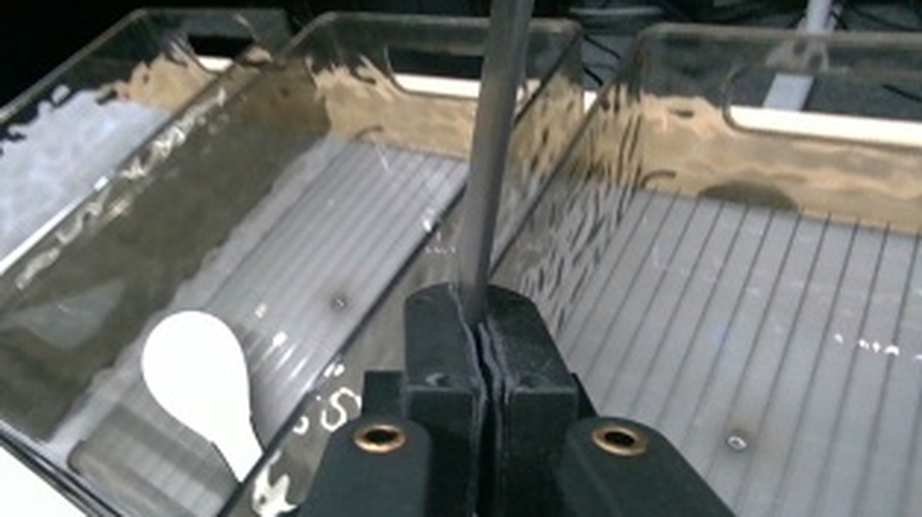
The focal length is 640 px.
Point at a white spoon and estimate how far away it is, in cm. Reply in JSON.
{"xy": [195, 368], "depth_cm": 28.2}
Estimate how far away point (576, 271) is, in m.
0.265
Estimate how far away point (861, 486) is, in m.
0.198
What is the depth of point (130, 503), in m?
0.269
